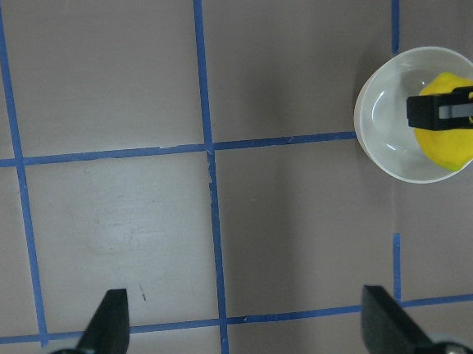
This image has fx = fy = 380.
Would lining up on the bowl near (384,134) mean heading right? Answer: yes
Before grasping, in my camera's picture, do I need to go up or down to point straight at the lemon near (448,148)? Answer: up
In the wrist camera image, does the gripper need to move up or down to point straight at the bowl near (384,134)? Answer: up
How far is the lemon near (448,148) displaced sideways from the gripper fingers? Answer: right: 9.0 inches
remaining TCP advance to the lemon near (448,148)? Answer: about 9.4 inches
